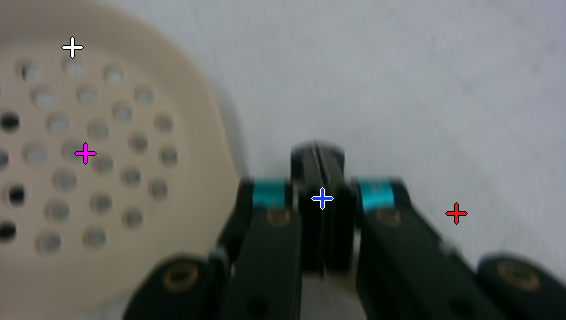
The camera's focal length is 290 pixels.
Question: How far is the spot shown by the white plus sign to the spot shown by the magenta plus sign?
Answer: approximately 45 millimetres

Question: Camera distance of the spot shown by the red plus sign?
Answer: approximately 101 millimetres

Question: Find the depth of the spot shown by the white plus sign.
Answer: approximately 118 millimetres

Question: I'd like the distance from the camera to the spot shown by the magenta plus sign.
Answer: approximately 113 millimetres

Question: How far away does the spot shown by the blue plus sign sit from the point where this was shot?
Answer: approximately 74 millimetres

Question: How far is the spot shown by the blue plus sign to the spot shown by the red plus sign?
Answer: approximately 58 millimetres

